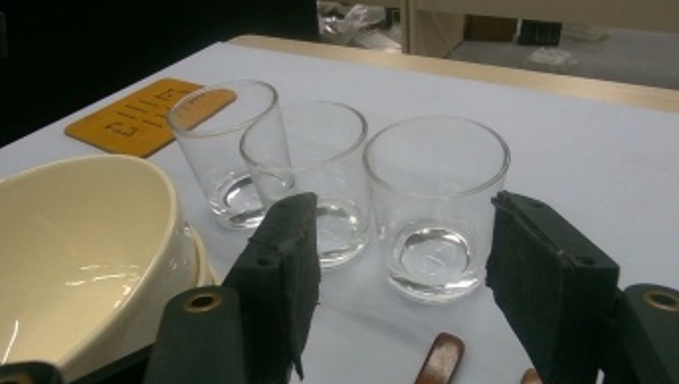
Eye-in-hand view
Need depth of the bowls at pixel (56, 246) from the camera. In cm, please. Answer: 20 cm
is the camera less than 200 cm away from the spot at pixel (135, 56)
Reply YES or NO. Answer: YES
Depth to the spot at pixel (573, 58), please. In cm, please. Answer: 196 cm
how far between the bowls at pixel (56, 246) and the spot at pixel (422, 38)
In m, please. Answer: 1.89 m
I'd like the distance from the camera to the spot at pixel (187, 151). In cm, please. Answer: 28 cm
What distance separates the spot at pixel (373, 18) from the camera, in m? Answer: 2.50 m
